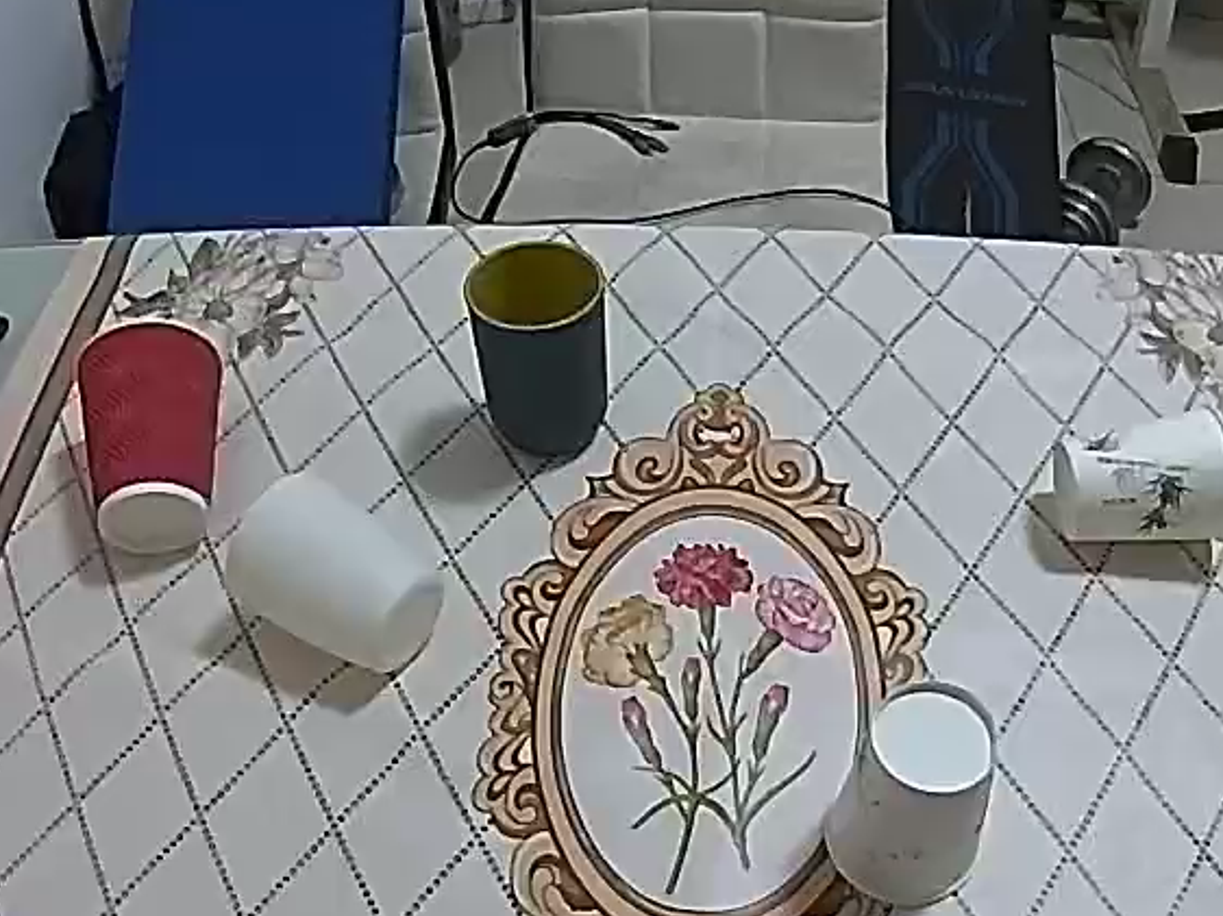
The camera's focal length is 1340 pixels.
Figure out the length of the plain white cup at (314,564). Measure in mm. 107 mm
I need the width of the plain white cup at (314,564). Measure in mm. 68 mm
Please tell me the depth of the dark green cup at (532,299) as seen from the camera. Measure in mm. 703 mm
how far the red cup at (144,377) from the dark green cup at (532,299)
Measure in mm. 215 mm
